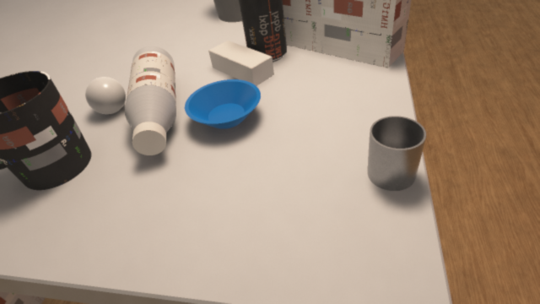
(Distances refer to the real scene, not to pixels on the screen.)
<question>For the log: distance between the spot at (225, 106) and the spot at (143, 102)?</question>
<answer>Approximately 8.9 cm</answer>
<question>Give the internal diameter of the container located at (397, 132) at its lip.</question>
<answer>Approximately 3.8 cm</answer>
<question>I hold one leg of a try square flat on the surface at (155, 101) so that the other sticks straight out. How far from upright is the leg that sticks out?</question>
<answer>Approximately 37 deg</answer>
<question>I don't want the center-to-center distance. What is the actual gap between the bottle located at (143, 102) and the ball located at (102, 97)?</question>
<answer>Approximately 0.9 cm</answer>
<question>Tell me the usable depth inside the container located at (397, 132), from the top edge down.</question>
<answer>Approximately 4.2 cm</answer>
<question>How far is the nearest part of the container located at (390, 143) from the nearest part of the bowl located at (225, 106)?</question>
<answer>Approximately 12.1 cm</answer>
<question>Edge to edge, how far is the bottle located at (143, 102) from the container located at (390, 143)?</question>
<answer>Approximately 18.3 cm</answer>
